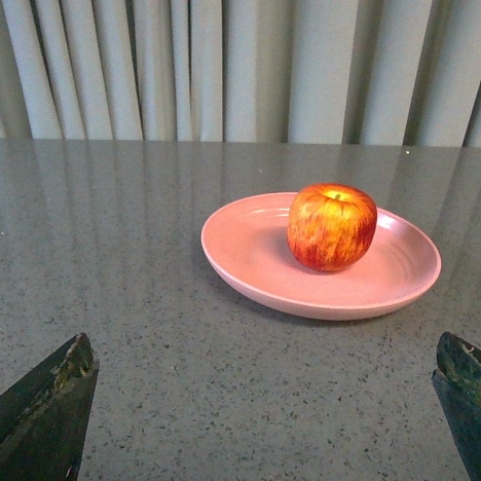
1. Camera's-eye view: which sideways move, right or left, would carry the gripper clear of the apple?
Left
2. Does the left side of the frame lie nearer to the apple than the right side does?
No
